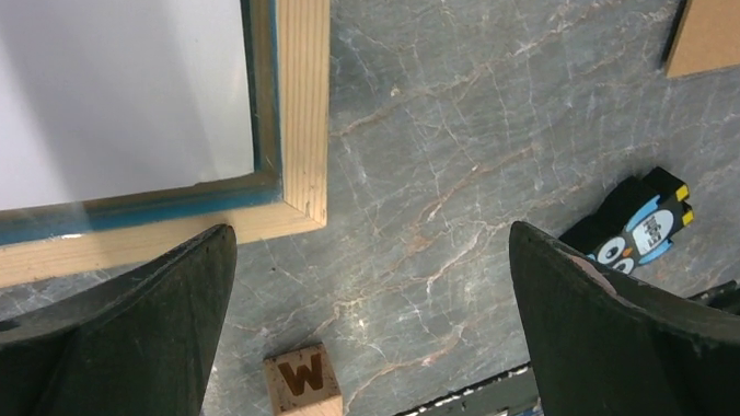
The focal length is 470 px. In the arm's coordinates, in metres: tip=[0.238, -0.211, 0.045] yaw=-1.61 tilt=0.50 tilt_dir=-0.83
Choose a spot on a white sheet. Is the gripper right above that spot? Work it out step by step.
White sheet: pixel (70, 55)
Going straight down, the gripper lands at: (333, 176)
Gap right in the picture ~ -0.072 m
Gap up in the picture ~ 0.056 m
Picture right, in the arm's axes = (cos(yaw), sin(yaw)) = (cos(-1.61), sin(-1.61)) = (-0.039, -0.999)
Picture up, in the arm's axes = (-sin(yaw), cos(yaw)) = (0.999, -0.039)
Move = gap right * picture right + gap up * picture up = -0.072 * (-0.039, -0.999) + 0.056 * (0.999, -0.039) = (0.059, 0.070) m
Target = tip + move = (0.238, -0.211) + (0.059, 0.070) = (0.297, -0.141) m
Distance to move = sqrt(0.059**2 + 0.070**2) = 0.092 m
Lined up (within 0.02 m)? 0.092 >= 0.02, so no
